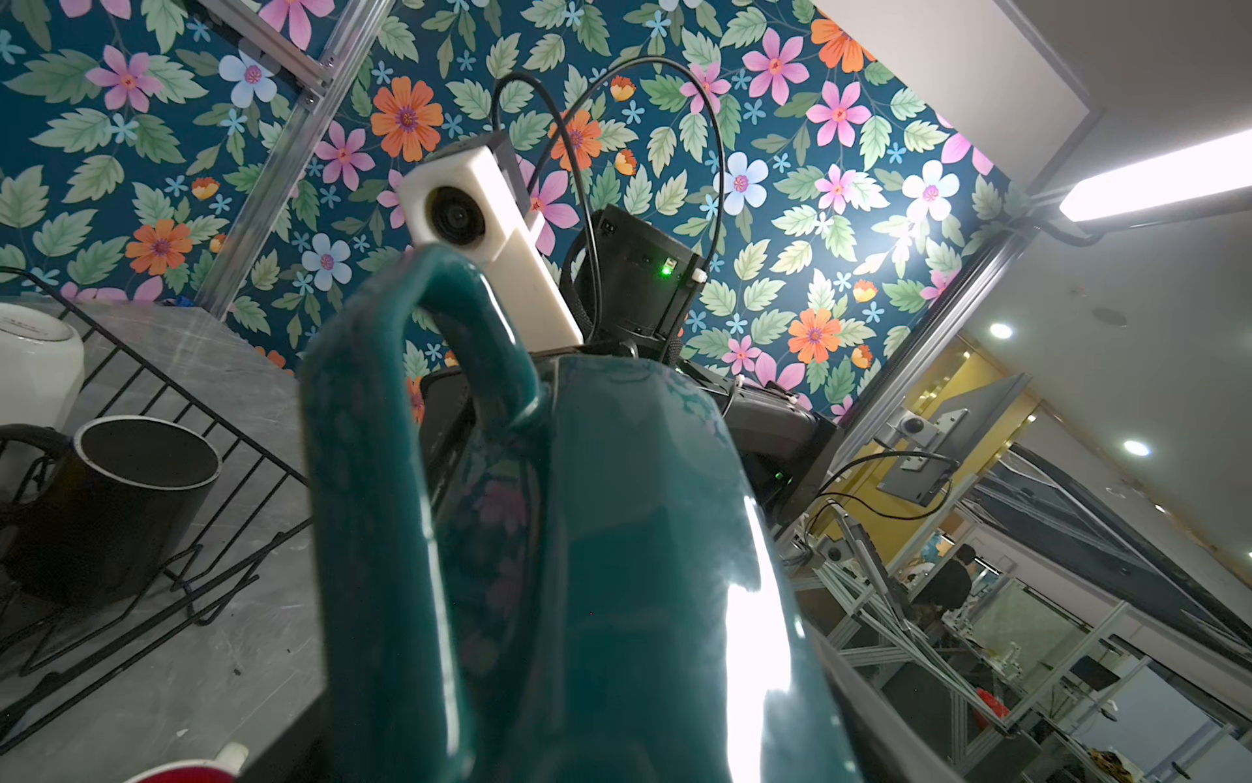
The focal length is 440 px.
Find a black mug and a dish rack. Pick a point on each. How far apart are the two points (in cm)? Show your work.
Black mug: at (111, 515), depth ≈ 28.5 cm
Dish rack: at (111, 645), depth ≈ 30.5 cm
Difference in the image plane ≈ 9.4 cm
Depth difference = 30.5 - 28.5 = 2.0 cm
Total distance = √(difference in the image plane² + depth difference²) = √(9.4² + 2.0²) = 9.6 cm
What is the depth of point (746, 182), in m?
0.711
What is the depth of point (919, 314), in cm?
73.1
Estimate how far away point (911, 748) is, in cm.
6.9
